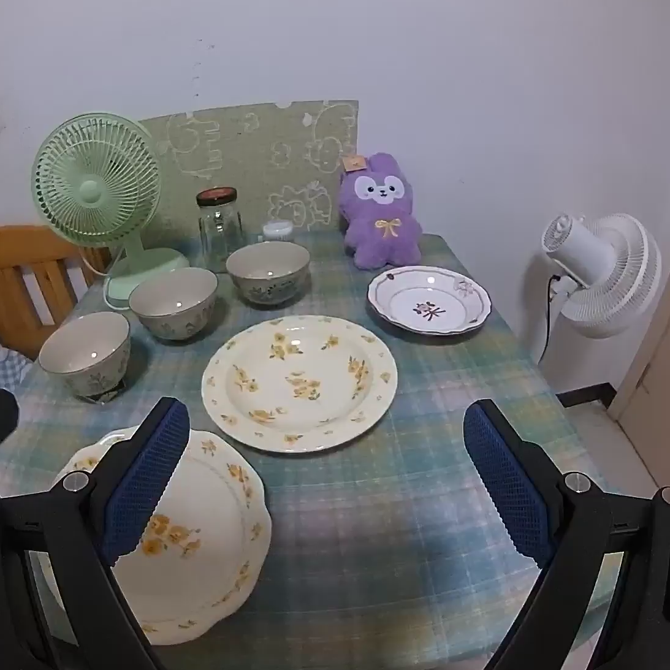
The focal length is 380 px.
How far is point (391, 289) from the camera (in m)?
0.557
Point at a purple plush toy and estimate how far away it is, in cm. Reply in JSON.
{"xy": [384, 232], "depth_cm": 62.5}
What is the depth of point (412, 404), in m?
0.387
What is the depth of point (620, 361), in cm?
109.1
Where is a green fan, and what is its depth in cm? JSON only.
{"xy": [94, 171], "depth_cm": 43.7}
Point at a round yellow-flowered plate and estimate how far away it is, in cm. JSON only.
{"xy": [292, 384], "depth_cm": 41.4}
